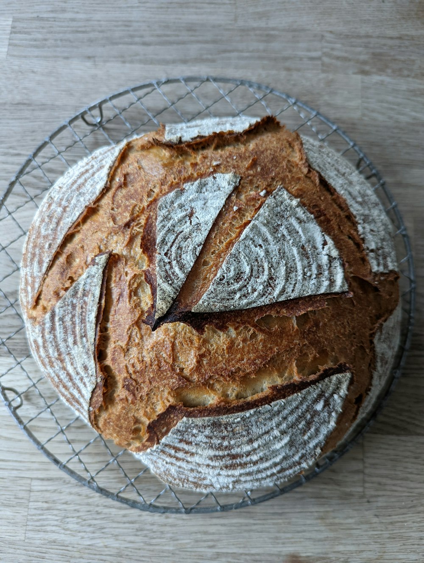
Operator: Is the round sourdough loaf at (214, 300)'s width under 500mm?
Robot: yep
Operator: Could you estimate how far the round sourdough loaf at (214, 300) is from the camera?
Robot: 17.1in
